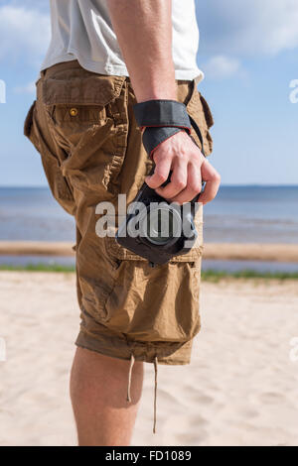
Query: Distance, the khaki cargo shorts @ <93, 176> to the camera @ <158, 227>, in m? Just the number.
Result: 0.2
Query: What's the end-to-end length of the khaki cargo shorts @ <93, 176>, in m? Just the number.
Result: 0.6
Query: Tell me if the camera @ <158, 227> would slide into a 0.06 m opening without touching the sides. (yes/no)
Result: no
